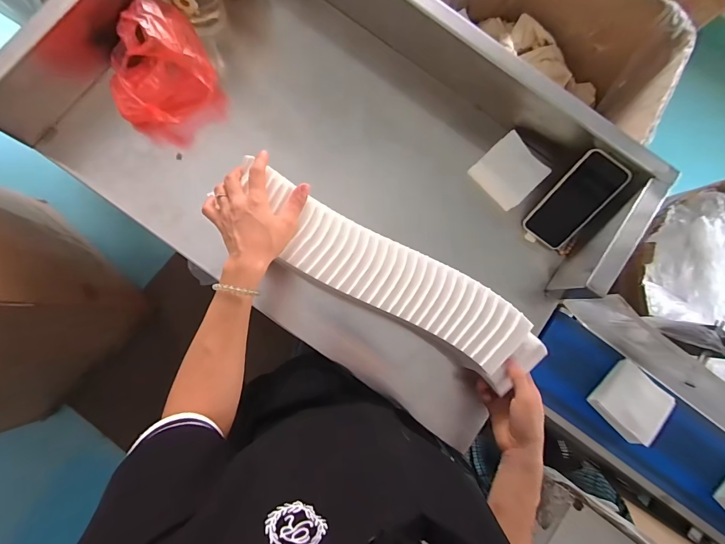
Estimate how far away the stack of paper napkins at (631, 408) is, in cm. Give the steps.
Edges: (602, 379), (661, 428)
Real size parallel to the image plane ≈ 12.1 cm
Apparent size = sqrt((661 - 602)^2 + (428 - 379)^2) = 77 px
Focal length ≈ 350 px
Depth = focal length * real size / apparent size = 350 * 12.1 / 77 = 55.0 cm
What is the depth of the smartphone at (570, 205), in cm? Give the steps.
Edges: (533, 241), (615, 160)
Real size parallel to the image plane ≈ 18.6 cm
Apparent size = sqrt((615 - 533)^2 + (241 - 160)^2) = 115 px
Depth = focal length * real size / apparent size = 350 * 18.6 / 115 = 56.6 cm
